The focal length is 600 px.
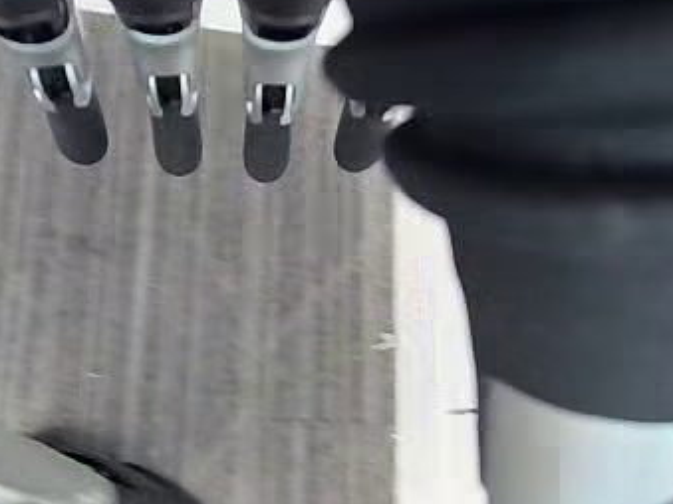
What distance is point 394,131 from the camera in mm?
78

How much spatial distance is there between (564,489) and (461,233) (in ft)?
0.12

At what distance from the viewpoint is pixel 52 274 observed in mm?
541

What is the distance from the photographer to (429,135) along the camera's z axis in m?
0.07

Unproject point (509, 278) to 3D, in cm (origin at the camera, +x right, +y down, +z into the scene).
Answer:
(1.8, 0.3, 6.6)

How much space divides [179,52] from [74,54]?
2.9 cm

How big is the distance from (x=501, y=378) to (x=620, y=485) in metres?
0.02

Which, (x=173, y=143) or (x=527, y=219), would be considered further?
(x=173, y=143)

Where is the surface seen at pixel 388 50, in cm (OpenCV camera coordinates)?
(0.5, -2.1, 6.4)

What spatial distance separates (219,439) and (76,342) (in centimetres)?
16.4

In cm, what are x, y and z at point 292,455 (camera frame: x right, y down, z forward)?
(-4.4, 19.9, 58.9)

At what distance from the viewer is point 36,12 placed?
105 mm

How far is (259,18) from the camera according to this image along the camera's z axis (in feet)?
0.42

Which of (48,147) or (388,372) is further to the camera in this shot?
(388,372)

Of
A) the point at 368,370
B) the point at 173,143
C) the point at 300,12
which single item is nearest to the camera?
the point at 300,12

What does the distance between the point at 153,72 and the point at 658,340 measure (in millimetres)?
136

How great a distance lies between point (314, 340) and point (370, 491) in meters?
0.16

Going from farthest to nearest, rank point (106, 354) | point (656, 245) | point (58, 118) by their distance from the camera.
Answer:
1. point (106, 354)
2. point (58, 118)
3. point (656, 245)

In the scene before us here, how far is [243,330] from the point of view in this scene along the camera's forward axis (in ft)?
1.95

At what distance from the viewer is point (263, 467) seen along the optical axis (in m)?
0.58

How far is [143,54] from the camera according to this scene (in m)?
0.15

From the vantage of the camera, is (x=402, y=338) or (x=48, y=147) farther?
(x=402, y=338)

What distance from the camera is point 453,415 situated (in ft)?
1.74
